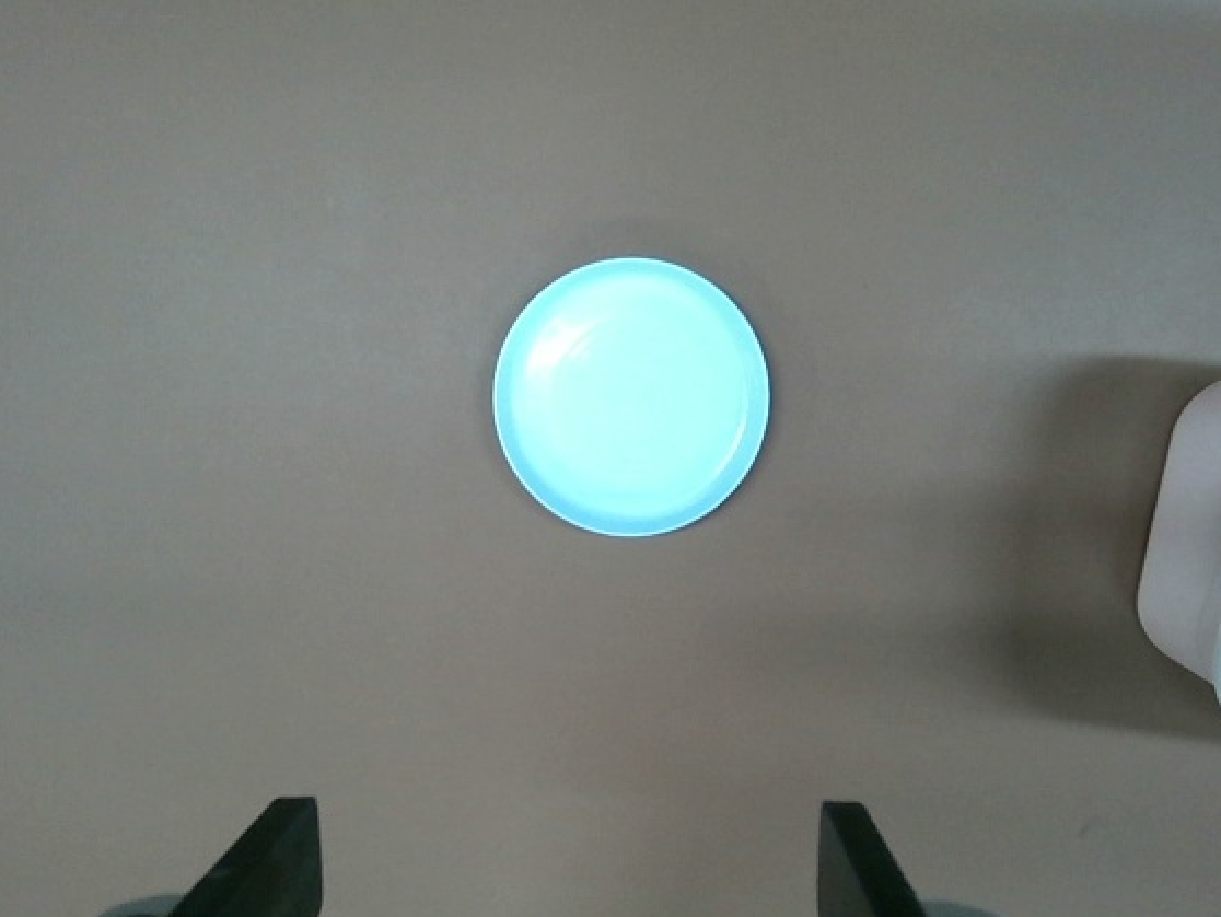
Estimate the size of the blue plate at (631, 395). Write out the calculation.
Real span ~ 18.6 cm
Edges: (632, 259), (632, 537)
Apparent span = 537 - 259 = 278 px
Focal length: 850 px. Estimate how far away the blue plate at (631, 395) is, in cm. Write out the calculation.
Depth = focal length * real span / apparent span = 850 * 18.6 / 278 = 56.9 cm
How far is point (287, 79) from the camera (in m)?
0.570
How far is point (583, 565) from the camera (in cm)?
60.7
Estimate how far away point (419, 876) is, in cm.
64.9
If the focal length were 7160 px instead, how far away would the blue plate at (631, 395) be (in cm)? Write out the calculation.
Depth = focal length * real span / apparent span = 7160 * 18.6 / 278 = 479.1 cm
